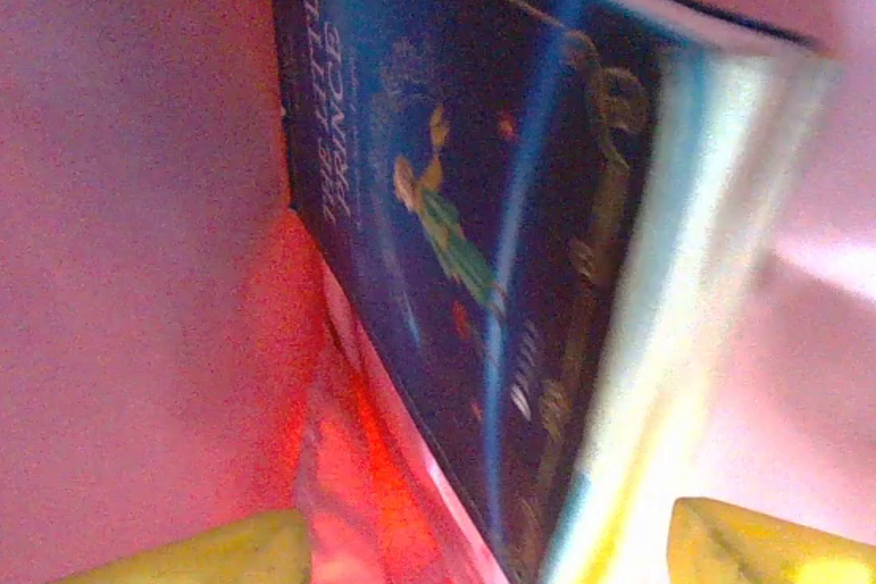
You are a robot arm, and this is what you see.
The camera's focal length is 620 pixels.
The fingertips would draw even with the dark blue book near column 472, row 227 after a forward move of 0.051 m.
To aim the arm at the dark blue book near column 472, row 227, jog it 0.003 m to the left and 0.031 m up.
